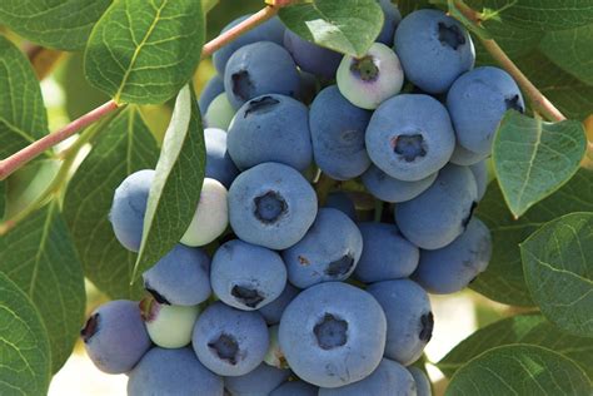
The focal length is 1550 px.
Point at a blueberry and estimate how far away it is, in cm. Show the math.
Position in the image: (333, 335)
Endpoints: (282, 349), (384, 320)
Span in pixels = √((384 - 282)² + (349 - 320)²) = 106 px
Real span ≈ 1.8 cm
Depth = focal length × real span / span in pixels = 1550 × 1.8 / 106 = 26.3 cm
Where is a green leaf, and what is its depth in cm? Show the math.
Position in the image: (173, 183)
Endpoints: (138, 276), (193, 90)
Span in pixels = √((193 - 138)² + (276 - 90)²) = 194 px
Real span ≈ 3.2 cm
Depth = focal length × real span / span in pixels = 1550 × 3.2 / 194 = 25.6 cm
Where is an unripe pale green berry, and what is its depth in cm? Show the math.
Position in the image: (370, 77)
Endpoints: (340, 93), (398, 62)
Span in pixels = √((398 - 340)² + (93 - 62)²) = 66 px
Real span ≈ 1.1 cm
Depth = focal length × real span / span in pixels = 1550 × 1.1 / 66 = 25.8 cm
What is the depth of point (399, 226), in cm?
28.5
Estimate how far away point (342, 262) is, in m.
0.269
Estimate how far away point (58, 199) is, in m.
0.334
